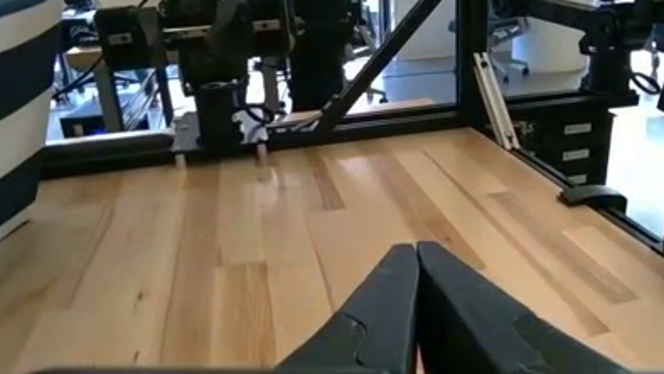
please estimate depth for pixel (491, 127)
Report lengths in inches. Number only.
31.4
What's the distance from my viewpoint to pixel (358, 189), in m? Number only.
0.626
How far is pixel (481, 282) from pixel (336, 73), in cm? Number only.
200.0
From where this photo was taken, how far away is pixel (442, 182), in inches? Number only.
24.5
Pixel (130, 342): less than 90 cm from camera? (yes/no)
yes
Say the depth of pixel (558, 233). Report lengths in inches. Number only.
19.3
